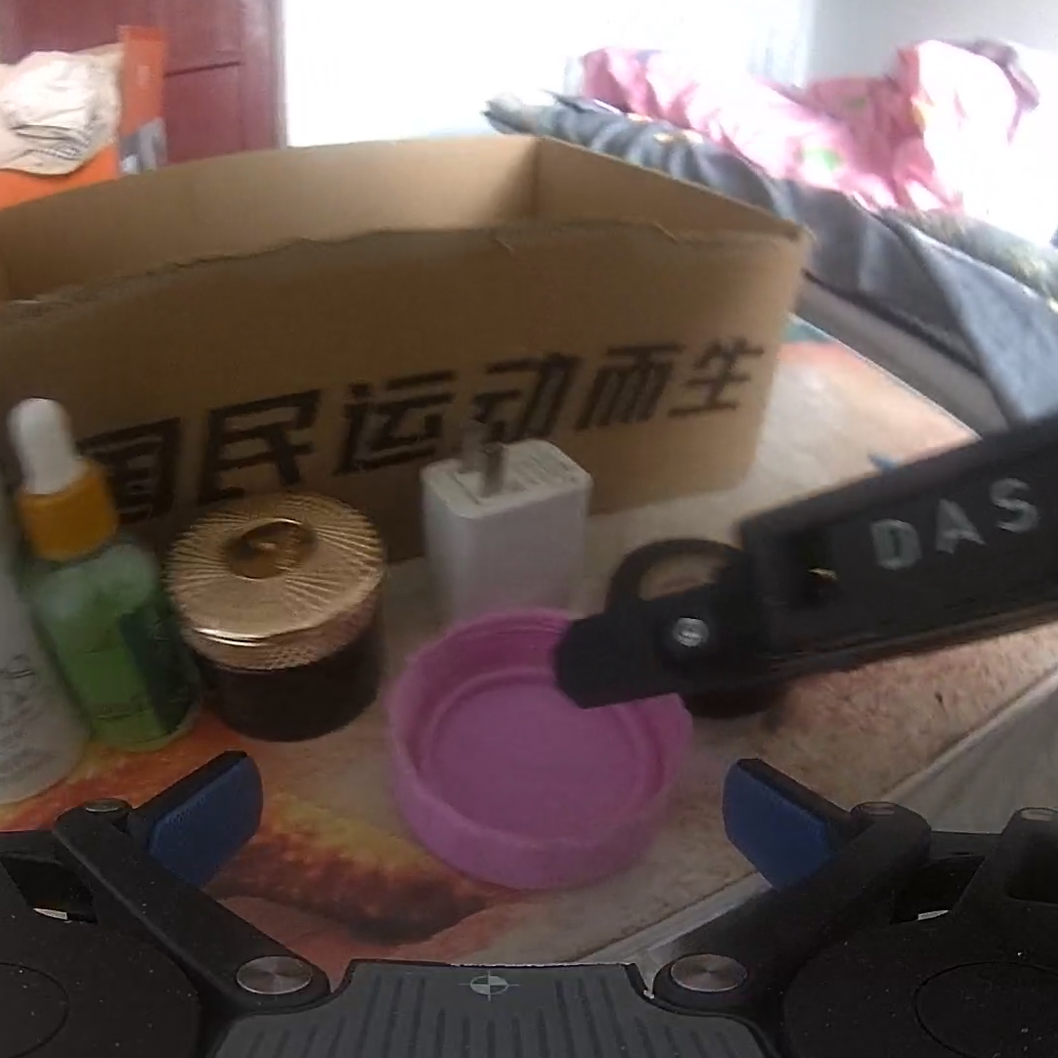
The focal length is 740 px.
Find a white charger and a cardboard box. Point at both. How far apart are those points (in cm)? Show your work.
White charger: at (506, 534), depth ≈ 19.5 cm
Cardboard box: at (393, 270), depth ≈ 17.2 cm
Offset in the image plane ≈ 7.2 cm
Depth offset = 19.5 - 17.2 = 2.3 cm
Distance = √(offset in the image plane² + depth offset²) = √(7.2² + 2.3²) = 7.6 cm
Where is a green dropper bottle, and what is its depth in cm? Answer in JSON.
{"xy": [100, 612], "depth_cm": 14.9}
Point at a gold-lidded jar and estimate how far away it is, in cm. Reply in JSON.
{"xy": [286, 593], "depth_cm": 16.6}
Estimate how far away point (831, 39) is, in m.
1.800
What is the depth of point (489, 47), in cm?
162.4
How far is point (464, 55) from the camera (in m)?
1.624
